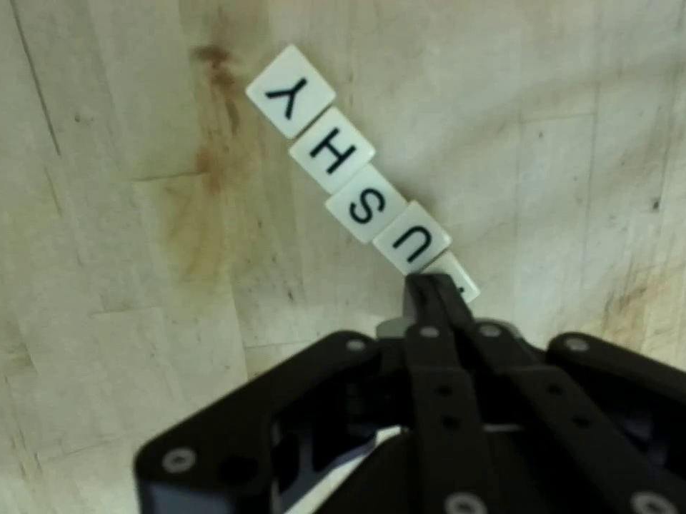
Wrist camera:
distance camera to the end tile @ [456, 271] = 0.172 m
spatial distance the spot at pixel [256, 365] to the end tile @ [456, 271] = 0.075 m
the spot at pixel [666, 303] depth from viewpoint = 0.185 m
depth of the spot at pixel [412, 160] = 0.159 m
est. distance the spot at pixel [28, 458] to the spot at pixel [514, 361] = 0.173 m
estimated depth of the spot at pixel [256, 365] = 0.180 m
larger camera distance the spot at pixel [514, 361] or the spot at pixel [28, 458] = the spot at pixel [28, 458]
